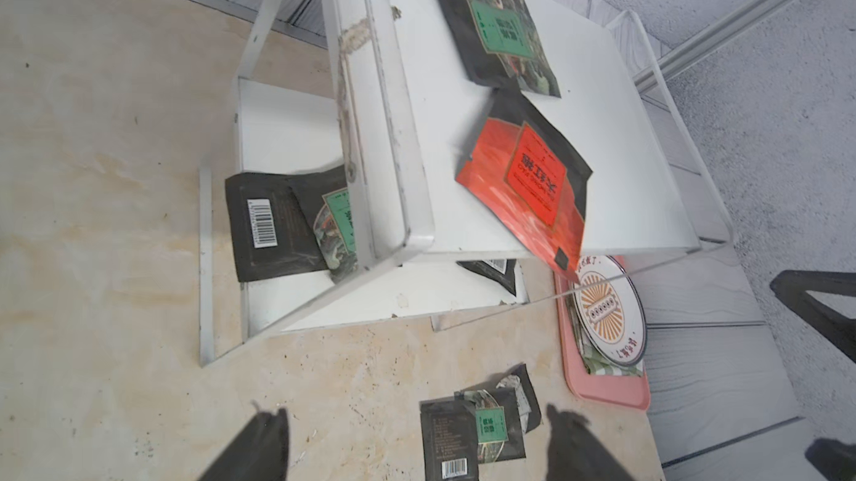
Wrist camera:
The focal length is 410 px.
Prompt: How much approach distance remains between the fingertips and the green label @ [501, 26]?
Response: Approx. 20.4 cm

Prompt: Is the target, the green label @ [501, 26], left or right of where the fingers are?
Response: Right

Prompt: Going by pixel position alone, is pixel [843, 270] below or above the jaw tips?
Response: Above

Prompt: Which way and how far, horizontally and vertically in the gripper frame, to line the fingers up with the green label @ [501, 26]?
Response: Right 6.0 cm / up 5.7 cm

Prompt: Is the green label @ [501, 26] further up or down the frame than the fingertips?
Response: Up

